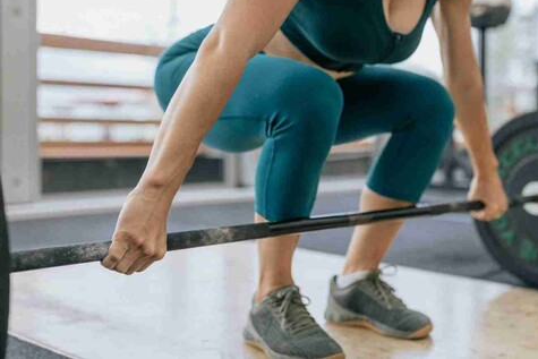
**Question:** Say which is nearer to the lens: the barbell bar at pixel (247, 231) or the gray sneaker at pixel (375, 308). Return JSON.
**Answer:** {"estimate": "barbell bar"}

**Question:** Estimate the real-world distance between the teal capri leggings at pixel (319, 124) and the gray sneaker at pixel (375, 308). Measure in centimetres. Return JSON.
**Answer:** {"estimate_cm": 57.5}

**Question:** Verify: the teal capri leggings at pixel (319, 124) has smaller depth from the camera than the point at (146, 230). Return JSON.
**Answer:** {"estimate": false}

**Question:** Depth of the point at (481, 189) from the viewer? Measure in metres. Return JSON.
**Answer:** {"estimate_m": 2.765}

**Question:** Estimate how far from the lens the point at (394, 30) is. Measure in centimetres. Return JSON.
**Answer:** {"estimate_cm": 239.2}

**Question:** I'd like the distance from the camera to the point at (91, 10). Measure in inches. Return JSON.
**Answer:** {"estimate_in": 136.0}

